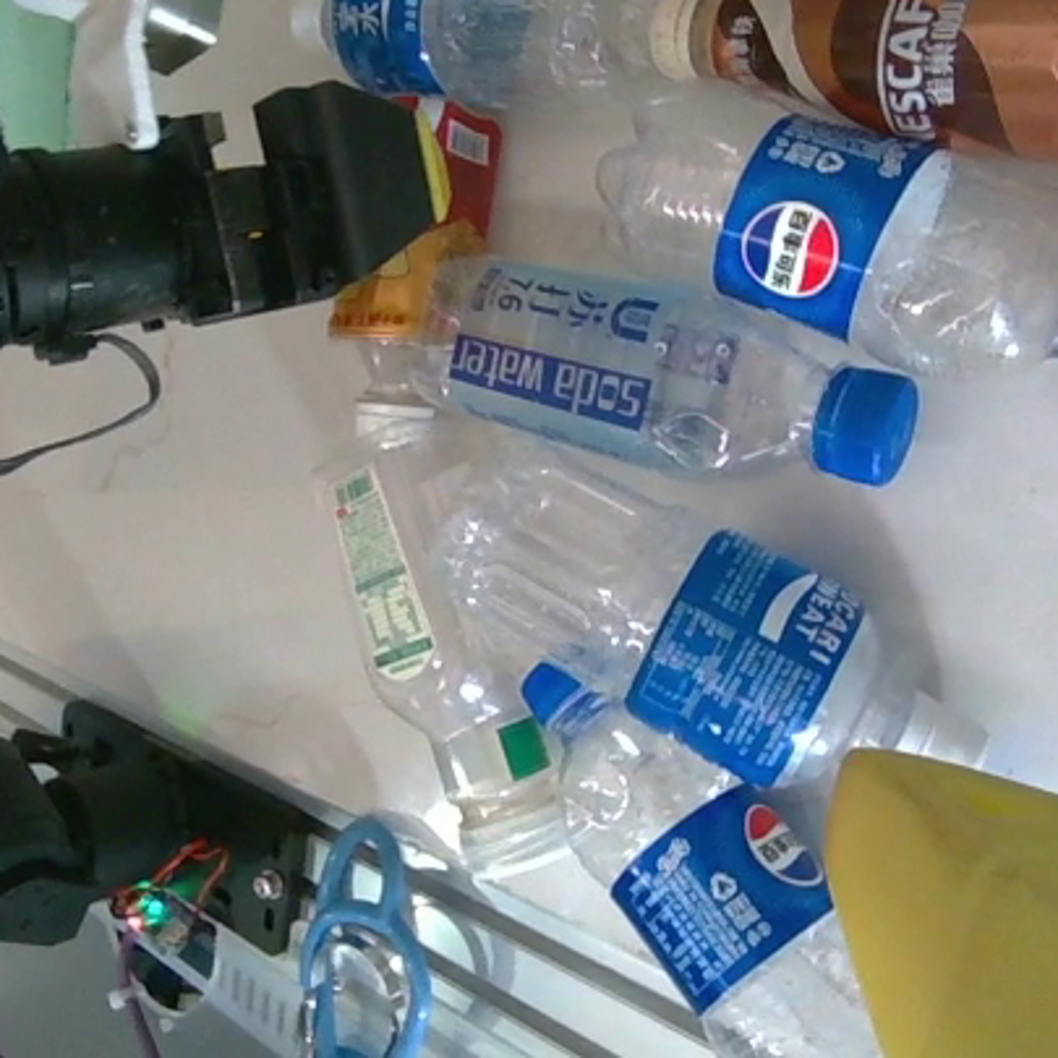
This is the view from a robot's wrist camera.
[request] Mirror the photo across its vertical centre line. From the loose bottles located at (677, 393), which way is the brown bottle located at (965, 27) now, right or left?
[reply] left
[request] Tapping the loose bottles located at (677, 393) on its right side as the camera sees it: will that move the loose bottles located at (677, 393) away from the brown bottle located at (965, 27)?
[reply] yes
